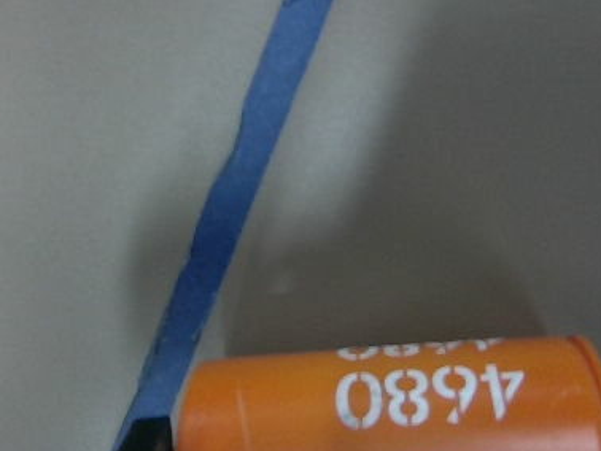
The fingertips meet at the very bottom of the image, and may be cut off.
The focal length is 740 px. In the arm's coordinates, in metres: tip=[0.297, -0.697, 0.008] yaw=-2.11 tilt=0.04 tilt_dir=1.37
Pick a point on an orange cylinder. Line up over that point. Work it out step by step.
Orange cylinder: pixel (487, 440)
Going straight down, the gripper lands at: (392, 430)
Offset right in the picture ≈ 0.016 m
Offset up in the picture ≈ 0.013 m
Picture right, in the arm's axes = (cos(yaw), sin(yaw)) = (cos(-2.11), sin(-2.11)) = (-0.513, -0.858)
Picture up, in the arm's axes = (-sin(yaw), cos(yaw)) = (0.858, -0.513)
Move = offset right × picture right + offset up × picture up = 0.016 × (-0.513, -0.858) + 0.013 × (0.858, -0.513) = (0.003, -0.020) m
Goal = tip + move = (0.297, -0.697) + (0.003, -0.020) = (0.300, -0.717) m
Distance to move = √(0.003² + (-0.020)²) = 0.02022 m
Lined up already (within 0.02 m)? 0.02022 ≥ 0.02, so no
